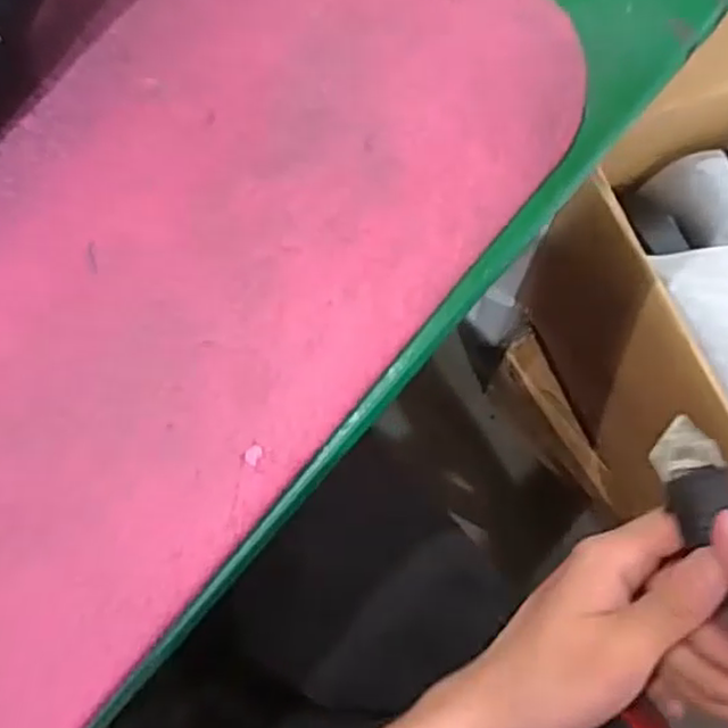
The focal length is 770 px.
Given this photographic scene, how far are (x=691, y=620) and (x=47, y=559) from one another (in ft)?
0.770

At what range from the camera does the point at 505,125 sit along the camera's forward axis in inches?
11.81

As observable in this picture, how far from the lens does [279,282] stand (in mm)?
294

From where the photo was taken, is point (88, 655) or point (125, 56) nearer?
point (88, 655)

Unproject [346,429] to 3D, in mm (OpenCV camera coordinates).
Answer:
(-6, 24, 287)

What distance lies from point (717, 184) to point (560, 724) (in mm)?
480

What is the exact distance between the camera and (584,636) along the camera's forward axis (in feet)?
0.970

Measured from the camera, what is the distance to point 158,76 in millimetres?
318

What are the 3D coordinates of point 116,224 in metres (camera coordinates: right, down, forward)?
(-0.096, -0.055, 0.306)

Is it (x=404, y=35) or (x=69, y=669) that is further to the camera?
(x=404, y=35)

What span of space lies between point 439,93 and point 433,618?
0.324m

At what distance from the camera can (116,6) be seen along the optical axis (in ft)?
1.072

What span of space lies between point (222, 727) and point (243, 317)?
0.304m

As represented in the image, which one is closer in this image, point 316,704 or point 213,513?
point 213,513

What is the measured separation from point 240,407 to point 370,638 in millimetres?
242

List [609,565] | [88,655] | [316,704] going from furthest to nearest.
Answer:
1. [316,704]
2. [609,565]
3. [88,655]

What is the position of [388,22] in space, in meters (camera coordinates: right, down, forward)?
(0.011, -0.144, 0.315)

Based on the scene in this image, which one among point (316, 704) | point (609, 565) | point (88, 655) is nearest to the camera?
point (88, 655)

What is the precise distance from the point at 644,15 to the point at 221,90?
0.605 ft

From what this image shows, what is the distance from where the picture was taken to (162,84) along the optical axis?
1.041 feet

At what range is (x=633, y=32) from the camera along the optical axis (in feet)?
1.048

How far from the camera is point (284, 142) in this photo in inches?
12.14

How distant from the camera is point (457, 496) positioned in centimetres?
103.8
